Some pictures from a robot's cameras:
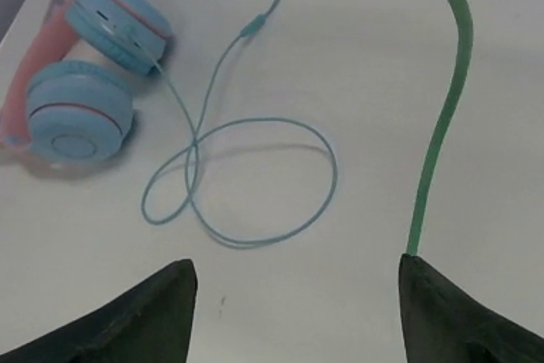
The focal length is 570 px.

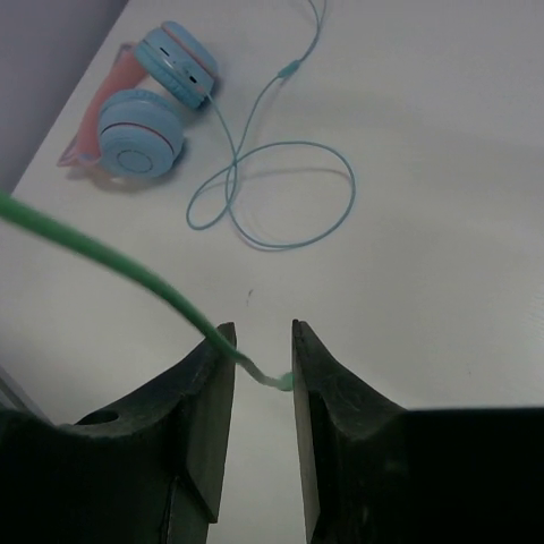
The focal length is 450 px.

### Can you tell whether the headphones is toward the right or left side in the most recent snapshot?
left

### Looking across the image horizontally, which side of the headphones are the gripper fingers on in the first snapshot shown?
right

